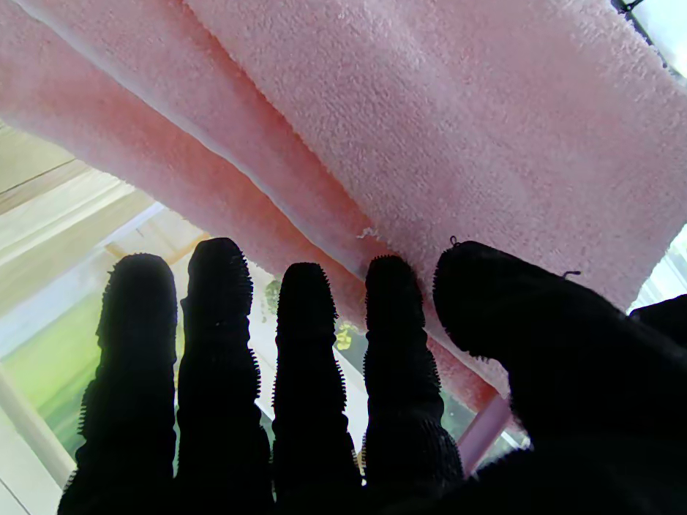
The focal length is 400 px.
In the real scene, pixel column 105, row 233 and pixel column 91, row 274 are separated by 8.9 cm, point to point.
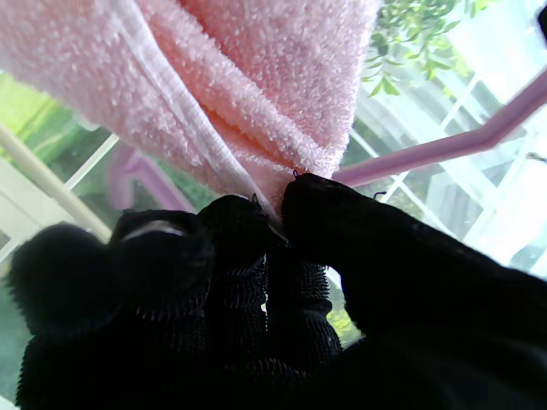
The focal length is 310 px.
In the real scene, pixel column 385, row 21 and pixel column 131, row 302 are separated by 71.3 cm, point to point.
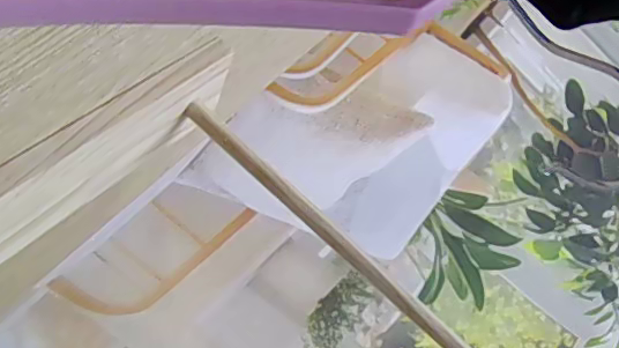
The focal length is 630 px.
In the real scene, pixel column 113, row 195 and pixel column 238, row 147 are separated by 10.4 cm, point to point.
